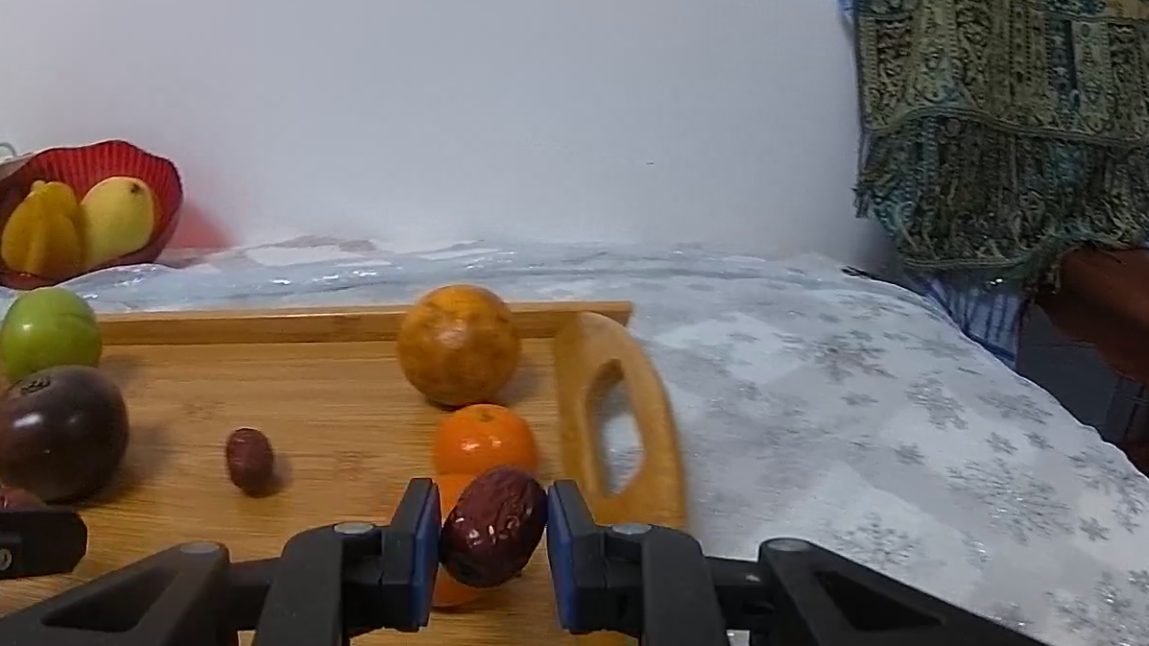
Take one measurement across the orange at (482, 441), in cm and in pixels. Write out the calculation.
Actual span ≈ 3.6 cm
Endpoints: (432, 448), (534, 434)
Apparent span = √((534 - 432)² + (448 - 434)²) = 103 px
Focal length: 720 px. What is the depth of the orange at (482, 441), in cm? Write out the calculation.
Distance = focal length × actual span / apparent span = 720 × 3.6 / 103 = 25.2 cm
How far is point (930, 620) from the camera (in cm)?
6.6
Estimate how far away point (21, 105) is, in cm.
71.3
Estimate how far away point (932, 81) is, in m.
0.53
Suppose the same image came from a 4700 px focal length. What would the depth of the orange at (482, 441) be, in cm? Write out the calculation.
Distance = focal length × actual span / apparent span = 4700 × 3.6 / 103 = 164.3 cm
